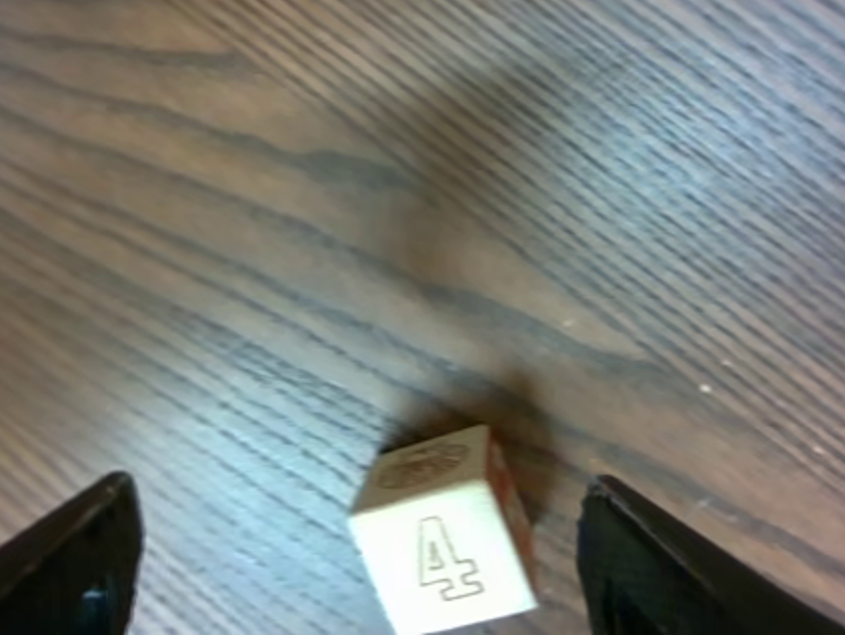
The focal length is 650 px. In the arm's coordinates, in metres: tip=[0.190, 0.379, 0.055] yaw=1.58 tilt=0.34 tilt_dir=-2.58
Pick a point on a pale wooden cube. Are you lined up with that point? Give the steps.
Pale wooden cube: pixel (439, 525)
Where the gripper would land: (404, 379)
Offset right in the picture ≈ 0.011 m
Offset up in the picture ≈ -0.019 m
Picture right, in the arm's axes = (cos(yaw), sin(yaw)) = (cos(1.58), sin(1.58)) = (-0.009, 1.000)
Picture up, in the arm's axes = (-sin(yaw), cos(yaw)) = (-1.000, -0.009)
Move = offset right × picture right + offset up × picture up = 0.011 × (-0.009, 1.000) + (-0.019) × (-1.000, -0.009) = (0.019, 0.011) m
Goal = tip + move = (0.190, 0.379) + (0.019, 0.011) = (0.209, 0.390) m
Distance to move = √(0.019² + 0.011²) = 0.022 m
Lined up (within 0.02 m)? 0.022 ≥ 0.02, so no
